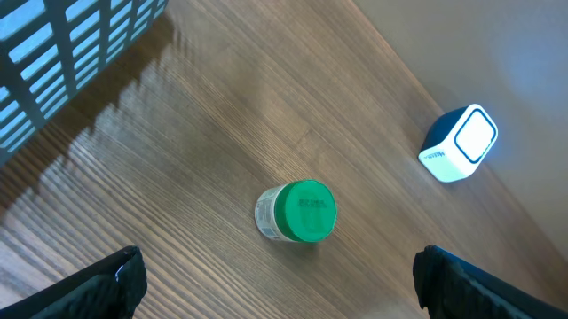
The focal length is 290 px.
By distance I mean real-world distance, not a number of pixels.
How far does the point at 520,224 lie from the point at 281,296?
2.097ft

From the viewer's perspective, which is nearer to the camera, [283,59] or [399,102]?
[283,59]

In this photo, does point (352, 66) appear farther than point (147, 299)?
Yes

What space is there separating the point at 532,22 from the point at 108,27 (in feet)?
1.828

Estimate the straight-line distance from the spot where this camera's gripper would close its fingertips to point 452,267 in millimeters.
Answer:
50

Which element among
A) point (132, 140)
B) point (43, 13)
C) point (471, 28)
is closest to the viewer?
point (43, 13)

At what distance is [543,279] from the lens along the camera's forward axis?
0.665 m

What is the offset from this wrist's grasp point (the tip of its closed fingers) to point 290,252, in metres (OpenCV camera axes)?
(0.008, 0.088, 0.280)

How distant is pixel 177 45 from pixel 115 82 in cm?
9.1

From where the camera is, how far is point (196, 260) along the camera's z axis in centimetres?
31.9

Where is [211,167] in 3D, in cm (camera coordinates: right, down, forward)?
(-8.9, 1.0, 34.9)

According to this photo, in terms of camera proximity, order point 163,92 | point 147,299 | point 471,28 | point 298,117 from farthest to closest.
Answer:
point 471,28, point 298,117, point 163,92, point 147,299

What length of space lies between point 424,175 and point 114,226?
502 millimetres

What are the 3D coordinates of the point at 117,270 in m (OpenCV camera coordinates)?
(-0.047, 0.031, 0.081)

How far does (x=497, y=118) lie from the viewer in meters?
0.563

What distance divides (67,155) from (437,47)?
592mm

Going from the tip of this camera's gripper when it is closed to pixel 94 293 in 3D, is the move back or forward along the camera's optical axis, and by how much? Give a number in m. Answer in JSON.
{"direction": "back", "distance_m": 0.024}

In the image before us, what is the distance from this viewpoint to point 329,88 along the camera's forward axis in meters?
0.470

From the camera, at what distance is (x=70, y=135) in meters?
0.288

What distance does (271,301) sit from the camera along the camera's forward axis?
0.349 m

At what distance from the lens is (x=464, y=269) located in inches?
2.99

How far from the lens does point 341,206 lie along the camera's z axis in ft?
1.410

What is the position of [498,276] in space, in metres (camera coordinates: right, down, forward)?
(0.438, 0.240, 0.583)

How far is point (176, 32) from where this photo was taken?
0.365 m

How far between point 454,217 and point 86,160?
0.604 m

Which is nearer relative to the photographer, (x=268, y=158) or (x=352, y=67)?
(x=268, y=158)

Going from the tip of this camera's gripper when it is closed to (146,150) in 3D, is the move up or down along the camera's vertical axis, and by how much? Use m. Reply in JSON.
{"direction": "up", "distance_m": 0.045}
